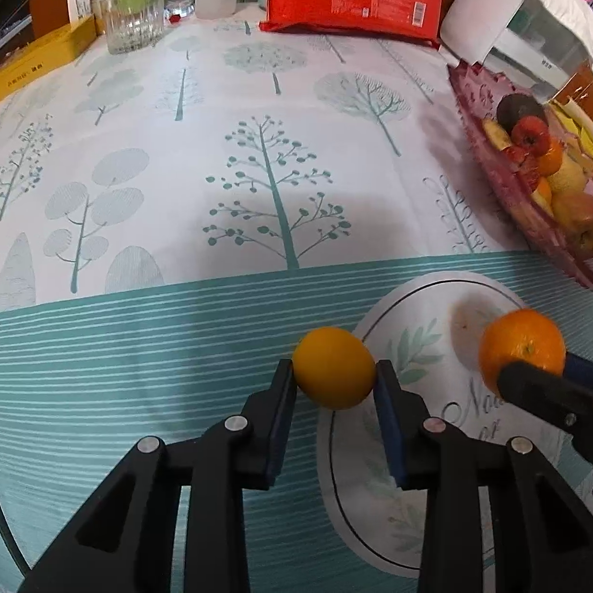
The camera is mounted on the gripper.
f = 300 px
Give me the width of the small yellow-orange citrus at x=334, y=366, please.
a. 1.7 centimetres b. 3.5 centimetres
b. 3.5 centimetres
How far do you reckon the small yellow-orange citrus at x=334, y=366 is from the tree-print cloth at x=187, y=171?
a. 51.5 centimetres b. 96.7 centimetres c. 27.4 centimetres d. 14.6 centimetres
d. 14.6 centimetres
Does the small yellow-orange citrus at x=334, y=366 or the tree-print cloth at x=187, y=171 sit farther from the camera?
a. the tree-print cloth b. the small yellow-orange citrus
a. the tree-print cloth
